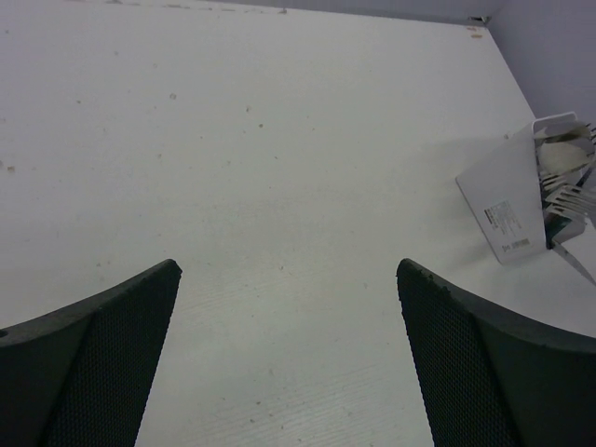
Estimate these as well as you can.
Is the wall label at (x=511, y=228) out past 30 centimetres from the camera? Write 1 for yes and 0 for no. 1
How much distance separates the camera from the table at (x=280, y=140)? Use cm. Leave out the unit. 45.4
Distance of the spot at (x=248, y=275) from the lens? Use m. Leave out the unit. 0.379
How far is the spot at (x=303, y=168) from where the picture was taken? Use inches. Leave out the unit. 17.7
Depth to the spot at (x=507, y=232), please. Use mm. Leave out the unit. 477
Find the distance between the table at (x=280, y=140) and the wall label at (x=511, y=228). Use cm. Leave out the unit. 32.1
